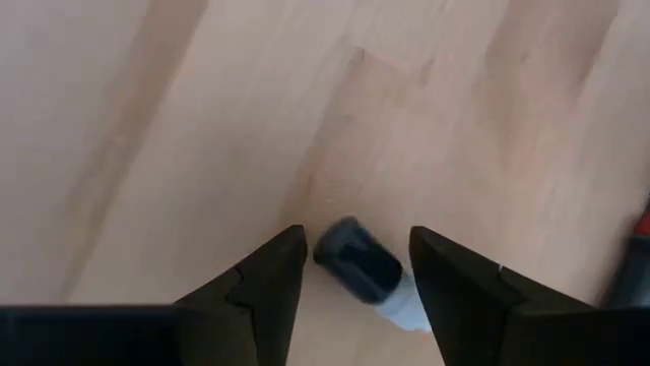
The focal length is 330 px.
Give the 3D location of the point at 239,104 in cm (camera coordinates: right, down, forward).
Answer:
(-2.7, -2.5, 9.8)

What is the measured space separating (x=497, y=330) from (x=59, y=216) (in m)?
0.112

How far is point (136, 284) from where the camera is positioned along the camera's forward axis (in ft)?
0.317

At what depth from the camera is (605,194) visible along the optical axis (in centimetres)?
13.4

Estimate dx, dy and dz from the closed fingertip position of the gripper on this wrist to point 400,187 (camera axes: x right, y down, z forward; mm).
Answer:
(15, -19, 3)

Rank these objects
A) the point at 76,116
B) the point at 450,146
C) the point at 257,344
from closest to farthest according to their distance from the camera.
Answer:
the point at 257,344
the point at 76,116
the point at 450,146

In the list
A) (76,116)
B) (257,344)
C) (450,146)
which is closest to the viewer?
(257,344)

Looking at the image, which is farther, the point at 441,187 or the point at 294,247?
the point at 441,187

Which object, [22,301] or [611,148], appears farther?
[611,148]

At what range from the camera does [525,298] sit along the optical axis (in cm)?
6.0

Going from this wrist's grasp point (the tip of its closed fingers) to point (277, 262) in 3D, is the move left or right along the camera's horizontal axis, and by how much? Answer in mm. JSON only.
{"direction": "left", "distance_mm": 22}

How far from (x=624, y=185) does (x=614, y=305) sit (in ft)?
0.168

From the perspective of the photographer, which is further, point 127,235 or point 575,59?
point 575,59

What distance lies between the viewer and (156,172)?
95mm

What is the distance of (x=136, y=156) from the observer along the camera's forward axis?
93mm

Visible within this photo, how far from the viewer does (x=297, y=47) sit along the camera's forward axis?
0.330ft

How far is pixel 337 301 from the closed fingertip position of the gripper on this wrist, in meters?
0.021

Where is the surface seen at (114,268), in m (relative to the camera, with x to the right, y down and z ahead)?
(-0.062, 0.024, 0.095)

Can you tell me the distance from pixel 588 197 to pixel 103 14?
18.0cm

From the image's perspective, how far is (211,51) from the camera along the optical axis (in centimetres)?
9.5

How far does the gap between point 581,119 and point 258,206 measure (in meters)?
0.128

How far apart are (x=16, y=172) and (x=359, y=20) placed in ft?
0.350

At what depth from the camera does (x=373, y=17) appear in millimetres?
105

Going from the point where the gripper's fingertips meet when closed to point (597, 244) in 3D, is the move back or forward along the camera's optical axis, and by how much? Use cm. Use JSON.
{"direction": "forward", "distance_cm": 2.6}

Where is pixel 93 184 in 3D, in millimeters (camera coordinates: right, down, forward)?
(-66, 0, 92)

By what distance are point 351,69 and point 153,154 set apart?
0.065 metres

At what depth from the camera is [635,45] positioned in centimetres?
13.0
